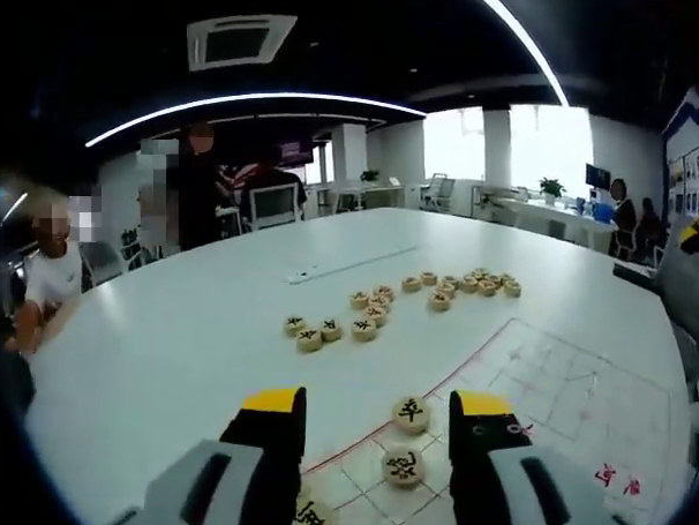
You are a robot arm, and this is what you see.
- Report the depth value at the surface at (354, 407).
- Roughly 16 cm from the viewpoint.
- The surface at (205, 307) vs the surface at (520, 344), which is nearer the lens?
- The surface at (520, 344) is the nearer one.
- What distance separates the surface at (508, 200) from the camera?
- Approximately 185 cm.
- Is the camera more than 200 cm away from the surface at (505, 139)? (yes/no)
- yes
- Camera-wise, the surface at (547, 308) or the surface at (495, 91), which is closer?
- The nearer one is the surface at (547, 308).
